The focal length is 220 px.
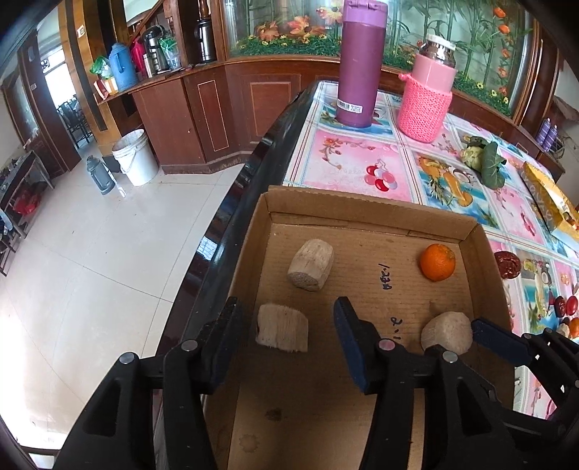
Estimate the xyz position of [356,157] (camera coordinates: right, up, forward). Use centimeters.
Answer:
(8.6, 10.9, 25.9)

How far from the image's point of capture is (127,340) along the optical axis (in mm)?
797

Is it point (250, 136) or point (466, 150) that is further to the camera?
point (250, 136)

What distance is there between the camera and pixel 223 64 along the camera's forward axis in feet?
2.856

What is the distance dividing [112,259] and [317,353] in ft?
4.715

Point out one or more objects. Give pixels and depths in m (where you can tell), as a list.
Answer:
- pink knit-sleeved bottle (429, 94): 0.220 m
- orange (437, 262): 0.145 m
- shallow cardboard box (366, 206): 0.168 m
- round chunk (447, 333): 0.107 m
- red date (507, 265)
- purple flask (360, 65): 0.225 m

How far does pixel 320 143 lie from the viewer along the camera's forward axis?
27.4 centimetres

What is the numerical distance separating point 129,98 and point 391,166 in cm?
196.2

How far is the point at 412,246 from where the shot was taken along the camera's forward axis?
0.179 metres

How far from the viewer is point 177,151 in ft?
4.162

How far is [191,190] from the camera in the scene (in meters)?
1.331

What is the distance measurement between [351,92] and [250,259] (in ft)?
0.943

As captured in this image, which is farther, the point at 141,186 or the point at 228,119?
the point at 141,186

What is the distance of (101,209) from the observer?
1.304 metres

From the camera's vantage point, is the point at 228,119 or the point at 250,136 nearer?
the point at 228,119

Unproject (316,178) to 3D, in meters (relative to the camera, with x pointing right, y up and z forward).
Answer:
(0.031, 0.071, 0.235)

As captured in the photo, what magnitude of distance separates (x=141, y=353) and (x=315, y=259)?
105.4 cm

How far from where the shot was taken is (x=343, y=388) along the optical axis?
0.120m
